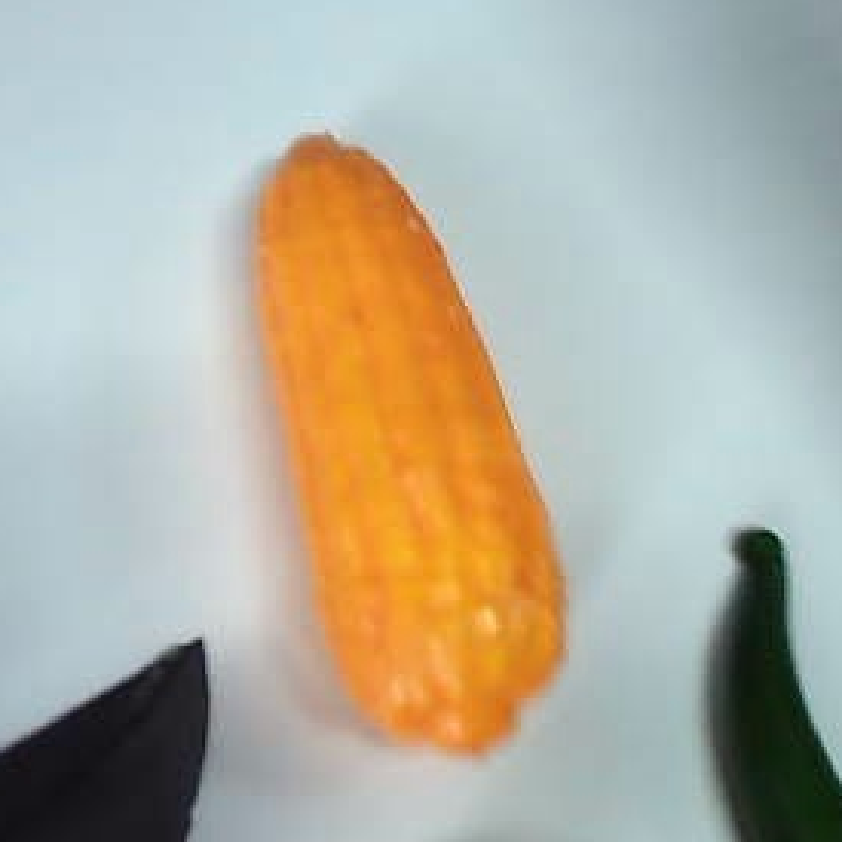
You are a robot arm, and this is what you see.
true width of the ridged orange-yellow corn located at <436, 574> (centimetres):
4.3
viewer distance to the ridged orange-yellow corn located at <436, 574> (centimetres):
25.7
